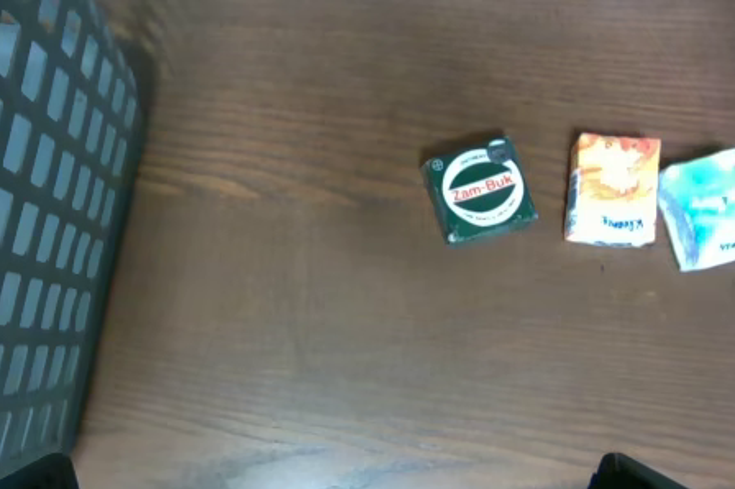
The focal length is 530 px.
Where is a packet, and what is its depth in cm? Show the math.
Pixel: (611, 214)
Opposite edges: (609, 246), (618, 138)
Size in the image = √((618 - 609)² + (246 - 138)²) = 108 px
Real size ≈ 7.6 cm
Depth = focal length × real size / size in the image = 530 × 7.6 / 108 = 37.3 cm
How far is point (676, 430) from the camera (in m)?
0.37
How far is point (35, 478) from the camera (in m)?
0.09
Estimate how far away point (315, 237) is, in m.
0.40
